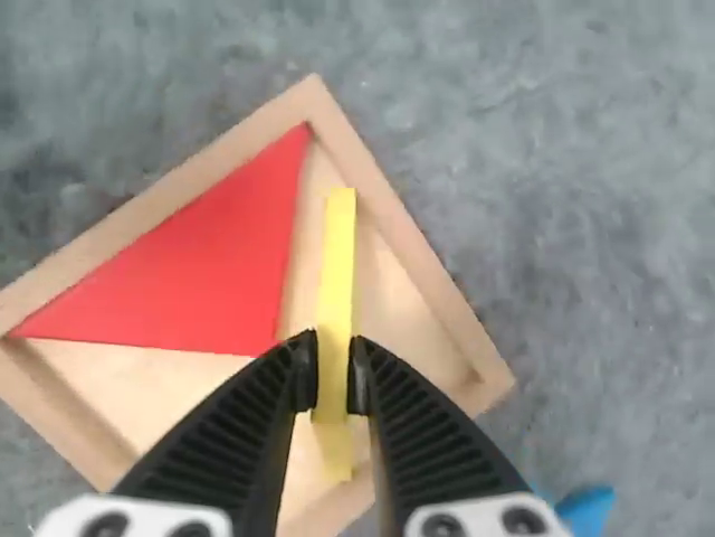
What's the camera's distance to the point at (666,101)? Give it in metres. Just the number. 0.184
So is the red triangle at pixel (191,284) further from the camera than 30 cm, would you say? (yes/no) No
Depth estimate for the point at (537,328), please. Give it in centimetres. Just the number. 18.7
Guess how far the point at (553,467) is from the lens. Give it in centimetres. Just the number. 19.8
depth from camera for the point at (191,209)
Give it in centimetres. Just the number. 14.3
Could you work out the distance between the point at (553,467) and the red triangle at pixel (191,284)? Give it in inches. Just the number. 6.0
